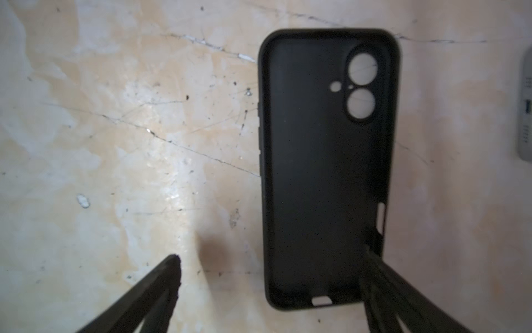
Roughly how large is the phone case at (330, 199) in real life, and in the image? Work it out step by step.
True span ≈ 15.8 cm
Endpoints: (328, 29), (332, 303)
Span in pixels = √((332 - 328)² + (303 - 29)²) = 274 px
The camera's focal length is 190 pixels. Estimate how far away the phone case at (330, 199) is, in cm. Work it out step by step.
Depth = focal length × true span / span in pixels = 190 × 15.8 / 274 = 11.0 cm
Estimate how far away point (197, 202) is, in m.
0.109
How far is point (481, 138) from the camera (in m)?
0.121
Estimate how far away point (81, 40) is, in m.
0.091
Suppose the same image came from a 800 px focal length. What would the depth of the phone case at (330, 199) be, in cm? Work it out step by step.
Depth = focal length × true span / span in pixels = 800 × 15.8 / 274 = 46.1 cm
